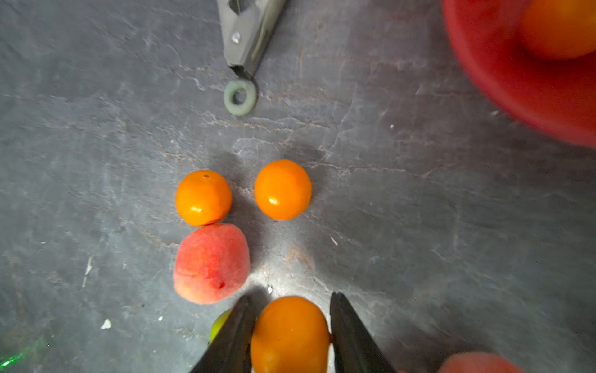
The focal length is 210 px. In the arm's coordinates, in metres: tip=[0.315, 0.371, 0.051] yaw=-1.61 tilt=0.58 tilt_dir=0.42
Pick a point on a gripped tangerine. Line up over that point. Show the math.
Gripped tangerine: pixel (291, 336)
Going straight down, the gripper lands at: (289, 305)
Offset right in the picture ≈ 0.006 m
Offset up in the picture ≈ -0.001 m
Picture right, in the arm's axes = (cos(yaw), sin(yaw)) = (cos(-1.61), sin(-1.61)) = (-0.039, -0.999)
Picture up, in the arm's axes = (-sin(yaw), cos(yaw)) = (0.999, -0.039)
Move = offset right · picture right + offset up · picture up = 0.006 · (-0.039, -0.999) + (-0.001) · (0.999, -0.039) = (-0.001, -0.006) m
Goal = tip + move = (0.315, 0.371) + (-0.001, -0.006) = (0.314, 0.365) m
Distance to move = √((-0.001)² + (-0.006)²) = 0.006 m
Lined up to begin with (within 0.02 m)? 0.006 < 0.02, so yes
